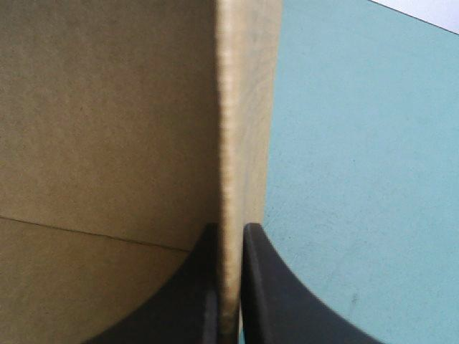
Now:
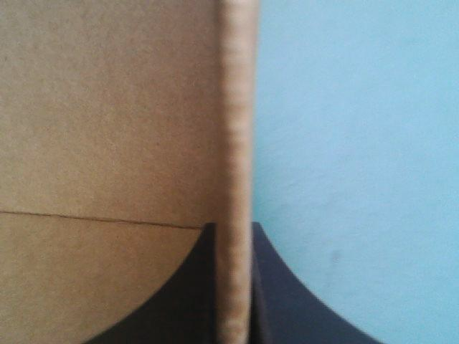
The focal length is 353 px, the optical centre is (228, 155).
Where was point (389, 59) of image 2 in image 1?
[415, 137]
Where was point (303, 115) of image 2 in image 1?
[336, 169]
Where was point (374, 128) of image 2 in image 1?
[394, 194]
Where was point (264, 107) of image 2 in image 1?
[304, 155]
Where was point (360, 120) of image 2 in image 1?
[384, 184]
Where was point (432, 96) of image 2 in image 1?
[445, 176]
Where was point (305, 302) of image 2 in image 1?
on the gripper
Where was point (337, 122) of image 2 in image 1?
[365, 182]
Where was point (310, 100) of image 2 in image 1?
[345, 158]
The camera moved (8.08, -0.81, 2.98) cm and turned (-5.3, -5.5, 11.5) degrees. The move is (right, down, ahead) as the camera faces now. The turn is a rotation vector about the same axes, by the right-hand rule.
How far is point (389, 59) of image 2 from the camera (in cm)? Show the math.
In image 1: (415, 137)
Lens distortion: small
Corrected for the turn = (415, 137) rotated by (5.3, 5.5, -11.5) degrees = (452, 59)
Parallax in x = 452 - 389 = 63 px
Pixels from centre = 452 - 228 = 224 px
Depth = (focal length * move right - pixels from centre * move ahead) / parallax = (353 * 8.08 - 224 * 2.98) / 63 = (2852.24 - 667.52) / 63 = 2184.72 / 63 = 34.7 cm
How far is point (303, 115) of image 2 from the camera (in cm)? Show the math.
In image 1: (336, 169)
Lens distortion: small
Corrected for the turn = (336, 169) rotated by (5.3, 5.5, -11.5) degrees = (372, 110)
Parallax in x = 372 - 303 = 69 px
Pixels from centre = 372 - 228 = 144 px
Depth = (focal length * move right - pixels from centre * move ahead) / parallax = (353 * 8.08 - 144 * 2.98) / 69 = (2852.24 - 429.12) / 69 = 2423.12 / 69 = 35.1 cm
